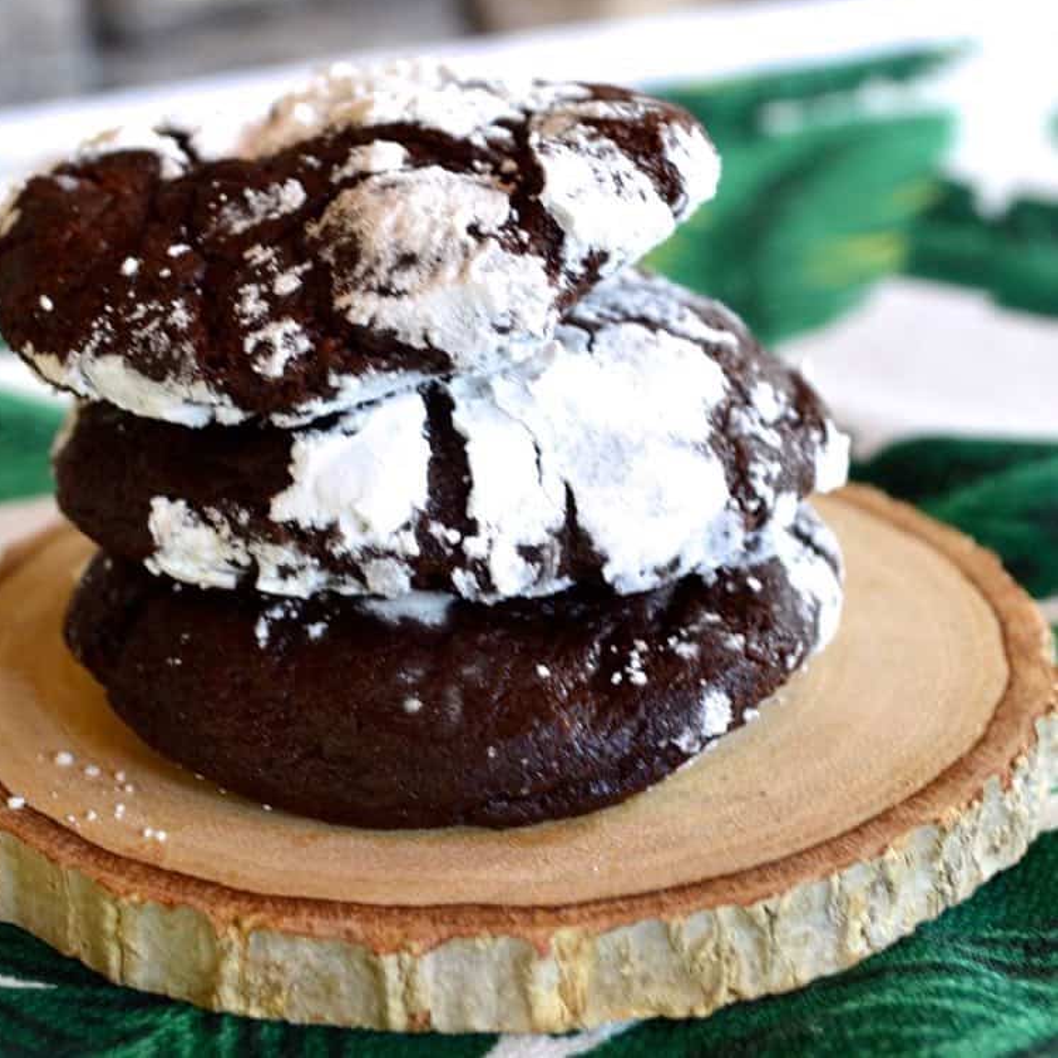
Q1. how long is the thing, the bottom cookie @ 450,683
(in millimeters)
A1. 71

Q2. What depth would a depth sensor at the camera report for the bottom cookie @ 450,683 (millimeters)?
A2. 277

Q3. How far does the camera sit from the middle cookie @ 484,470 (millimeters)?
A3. 272

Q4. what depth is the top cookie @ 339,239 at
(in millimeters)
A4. 268

